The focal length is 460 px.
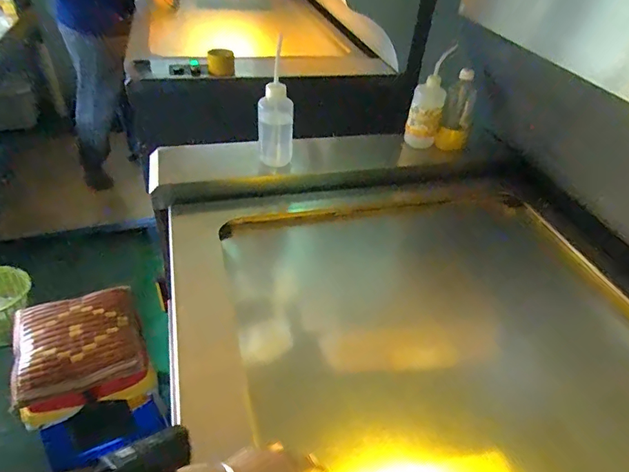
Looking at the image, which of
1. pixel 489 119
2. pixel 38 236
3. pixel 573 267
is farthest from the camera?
pixel 38 236

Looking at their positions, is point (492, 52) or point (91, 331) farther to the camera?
point (91, 331)

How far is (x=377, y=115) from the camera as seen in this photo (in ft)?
5.429

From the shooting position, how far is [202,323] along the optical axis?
1.008 meters

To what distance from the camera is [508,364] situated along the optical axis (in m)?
1.014

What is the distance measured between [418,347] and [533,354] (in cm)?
24.2

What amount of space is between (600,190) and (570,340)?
0.351 metres

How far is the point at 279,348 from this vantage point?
3.300ft

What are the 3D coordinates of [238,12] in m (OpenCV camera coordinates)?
(-0.396, -1.162, 2.381)

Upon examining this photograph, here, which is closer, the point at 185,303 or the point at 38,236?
the point at 185,303

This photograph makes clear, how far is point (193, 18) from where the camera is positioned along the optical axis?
94.21 inches

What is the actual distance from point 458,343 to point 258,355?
0.464 meters

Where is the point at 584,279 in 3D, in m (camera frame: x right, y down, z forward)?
(0.571, 0.091, 0.970)

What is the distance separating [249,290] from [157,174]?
0.376 m

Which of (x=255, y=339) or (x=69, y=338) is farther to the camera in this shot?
(x=69, y=338)

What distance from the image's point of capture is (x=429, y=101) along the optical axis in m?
1.098

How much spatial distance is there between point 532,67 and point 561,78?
0.068 m

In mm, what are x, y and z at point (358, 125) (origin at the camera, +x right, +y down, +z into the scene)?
(158, -398, 1658)

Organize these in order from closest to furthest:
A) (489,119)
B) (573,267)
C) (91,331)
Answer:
1. (573,267)
2. (489,119)
3. (91,331)

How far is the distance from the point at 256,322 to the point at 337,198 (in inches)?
13.07

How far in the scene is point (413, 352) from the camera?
103.2 centimetres

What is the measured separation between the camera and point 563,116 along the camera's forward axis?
1.032 meters

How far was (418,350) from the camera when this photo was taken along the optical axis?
3.403ft
